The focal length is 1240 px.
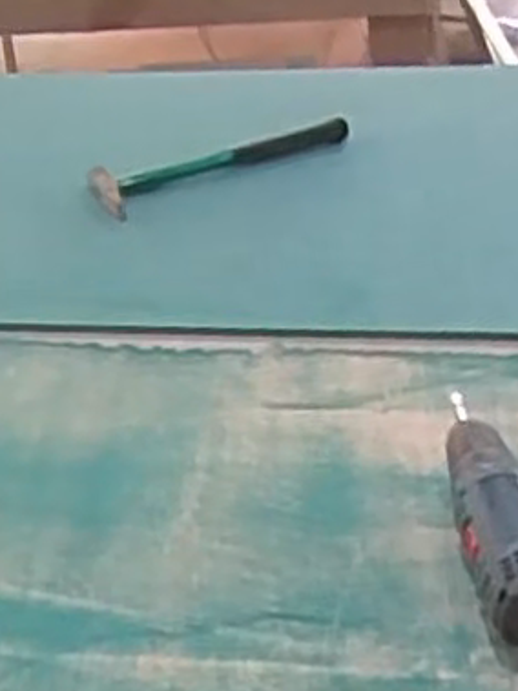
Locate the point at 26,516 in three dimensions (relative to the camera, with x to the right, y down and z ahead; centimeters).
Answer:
(-15.9, 11.5, 86.6)

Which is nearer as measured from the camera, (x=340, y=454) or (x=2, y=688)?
(x=2, y=688)

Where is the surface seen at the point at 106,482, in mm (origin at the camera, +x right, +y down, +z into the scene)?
(-107, 94, 886)

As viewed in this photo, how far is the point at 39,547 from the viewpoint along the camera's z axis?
84.6 centimetres

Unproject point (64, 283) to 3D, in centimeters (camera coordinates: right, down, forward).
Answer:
(-17.1, -5.5, 108.9)

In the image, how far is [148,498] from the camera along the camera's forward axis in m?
0.867

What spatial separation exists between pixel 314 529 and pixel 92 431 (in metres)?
0.196

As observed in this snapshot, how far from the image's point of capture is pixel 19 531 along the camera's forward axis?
2.813ft

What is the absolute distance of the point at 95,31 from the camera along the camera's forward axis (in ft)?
6.852

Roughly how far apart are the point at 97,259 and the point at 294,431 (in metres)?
0.320

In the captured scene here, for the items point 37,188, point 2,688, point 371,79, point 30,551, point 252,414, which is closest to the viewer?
point 2,688

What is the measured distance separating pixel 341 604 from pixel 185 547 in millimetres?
108

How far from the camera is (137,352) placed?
1008mm

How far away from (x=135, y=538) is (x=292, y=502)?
10.7cm

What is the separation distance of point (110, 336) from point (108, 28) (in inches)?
47.05

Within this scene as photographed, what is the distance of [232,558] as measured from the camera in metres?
0.818

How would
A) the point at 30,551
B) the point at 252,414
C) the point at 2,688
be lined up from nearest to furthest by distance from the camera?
the point at 2,688, the point at 30,551, the point at 252,414

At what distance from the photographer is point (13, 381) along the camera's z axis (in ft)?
3.262

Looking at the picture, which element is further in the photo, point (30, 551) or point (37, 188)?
point (37, 188)

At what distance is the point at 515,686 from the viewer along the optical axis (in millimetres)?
731

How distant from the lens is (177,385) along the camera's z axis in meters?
0.975

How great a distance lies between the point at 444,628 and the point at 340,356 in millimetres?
272

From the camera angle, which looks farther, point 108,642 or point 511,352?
point 511,352
